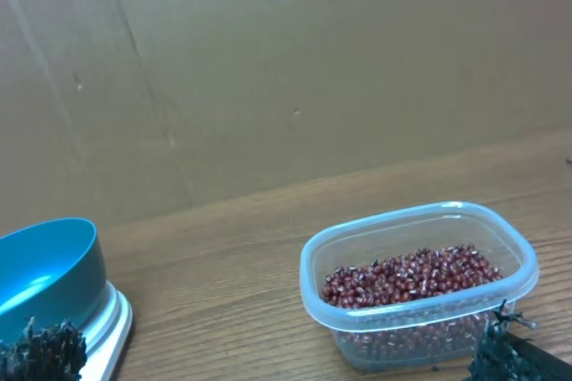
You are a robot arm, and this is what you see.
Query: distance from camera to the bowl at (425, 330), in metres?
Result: 0.261 metres.
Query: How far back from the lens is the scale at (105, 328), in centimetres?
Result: 36.4 centimetres.
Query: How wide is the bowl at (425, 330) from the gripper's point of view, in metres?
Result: 0.152 metres.
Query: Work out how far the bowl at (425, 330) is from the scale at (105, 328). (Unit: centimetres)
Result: 27.5 centimetres.
